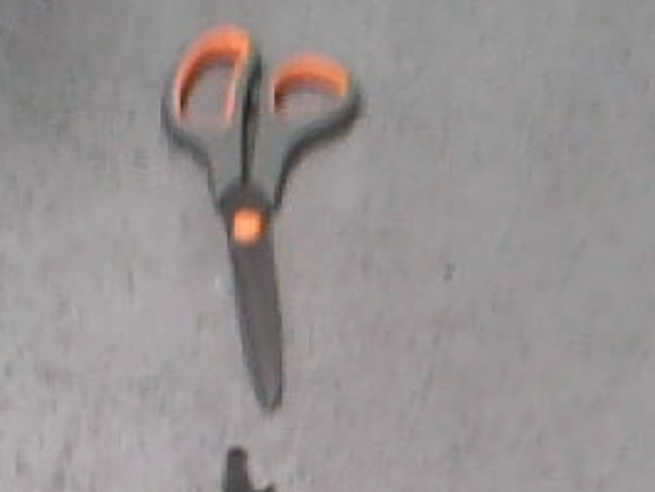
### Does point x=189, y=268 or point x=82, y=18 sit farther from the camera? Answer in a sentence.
I'd go with point x=82, y=18.

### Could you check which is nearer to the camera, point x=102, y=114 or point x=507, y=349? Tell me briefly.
Closer: point x=507, y=349

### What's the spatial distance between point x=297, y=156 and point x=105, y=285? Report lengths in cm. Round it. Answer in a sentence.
I get 10 cm.

